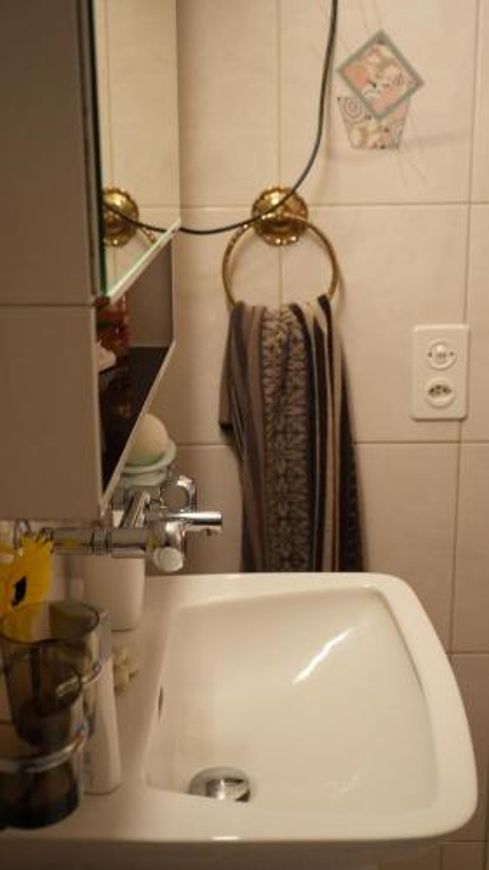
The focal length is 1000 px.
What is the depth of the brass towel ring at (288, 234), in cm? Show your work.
Edge pixels: (290, 188), (229, 308)
Physical size ≈ 20.2 cm
Size in pixels = sqrt((290 - 229)^2 + (308 - 188)^2) = 135 px
Distance from the camera = focal length * physical size / size in pixels = 1000 * 20.2 / 135 = 149.6 cm
